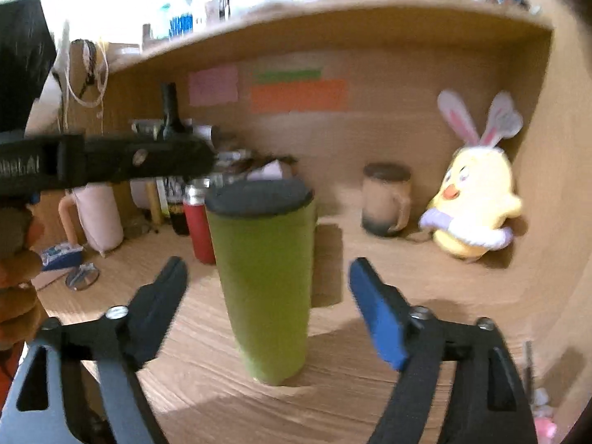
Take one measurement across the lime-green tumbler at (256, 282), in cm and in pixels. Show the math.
Real span ≈ 5.7 cm
Edges: (222, 288), (312, 274)
Apparent span = √((312 - 222)² + (288 - 274)²) = 91 px
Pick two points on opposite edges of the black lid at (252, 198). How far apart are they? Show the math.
Real span ≈ 6.0 cm
Edges: (205, 200), (312, 196)
Apparent span = √((312 - 205)² + (200 - 196)²) = 107 px
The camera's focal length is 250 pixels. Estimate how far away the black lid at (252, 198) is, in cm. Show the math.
Distance = focal length · real span / apparent span = 250 · 6.0 / 107 = 14.0 cm
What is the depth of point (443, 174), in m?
0.405
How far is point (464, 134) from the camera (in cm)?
33.1
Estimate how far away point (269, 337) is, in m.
0.157
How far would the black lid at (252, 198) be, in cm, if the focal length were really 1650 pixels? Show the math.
Distance = focal length · real span / apparent span = 1650 · 6.0 / 107 = 92.5 cm
